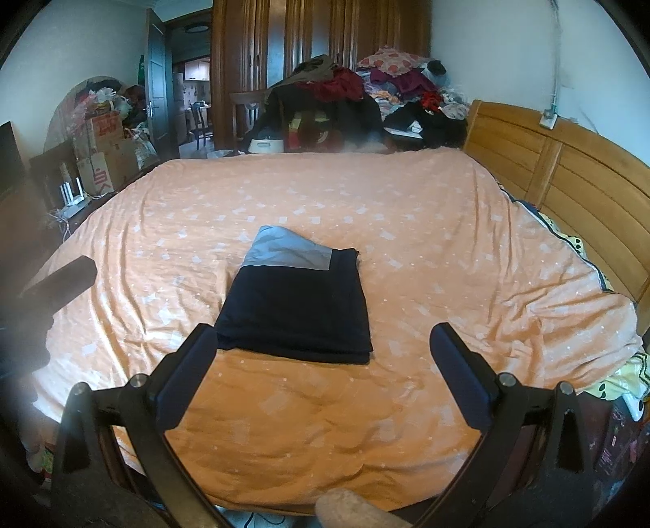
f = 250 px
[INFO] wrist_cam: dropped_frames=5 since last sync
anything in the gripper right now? No, the jaws are open and not holding anything.
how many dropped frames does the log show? 5 frames
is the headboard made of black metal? No, it's light brown wood.
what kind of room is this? A bedroom.
What's the distance from my viewpoint to the orange bedsheet at column 406, row 228? 69.8 centimeters
